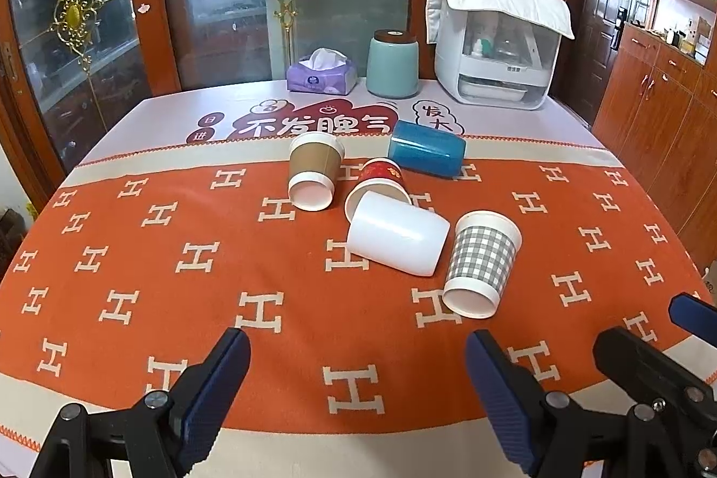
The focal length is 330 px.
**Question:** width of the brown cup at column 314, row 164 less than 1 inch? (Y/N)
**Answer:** N

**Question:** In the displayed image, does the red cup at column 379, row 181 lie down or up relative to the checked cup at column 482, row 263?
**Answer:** Up

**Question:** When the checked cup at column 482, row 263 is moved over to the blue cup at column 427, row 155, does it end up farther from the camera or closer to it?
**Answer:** Farther

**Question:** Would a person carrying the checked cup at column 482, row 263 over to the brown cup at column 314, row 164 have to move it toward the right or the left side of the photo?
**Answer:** Left

